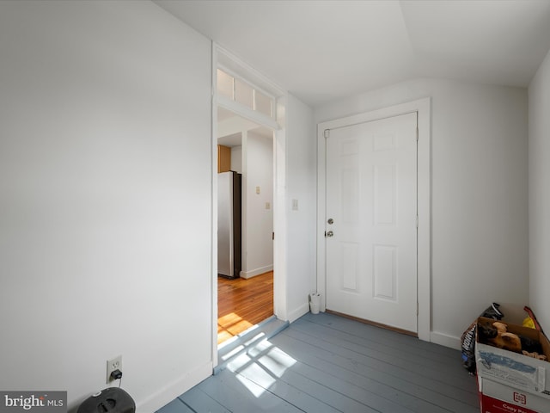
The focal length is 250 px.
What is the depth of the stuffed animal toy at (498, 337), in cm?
161.4
